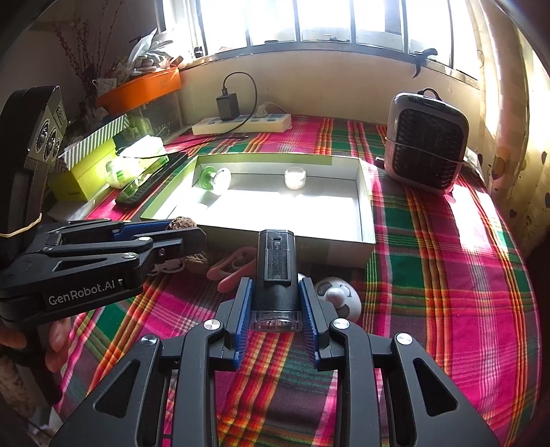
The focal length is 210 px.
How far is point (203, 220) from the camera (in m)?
0.243
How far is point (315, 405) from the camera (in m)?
0.104
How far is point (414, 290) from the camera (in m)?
0.155
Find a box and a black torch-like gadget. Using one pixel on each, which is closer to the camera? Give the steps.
Box: at (329, 215), depth ≈ 22.9 cm
Black torch-like gadget: at (275, 298), depth ≈ 10.3 cm
Compare the depths: 10.3 < 22.9
Closer: black torch-like gadget
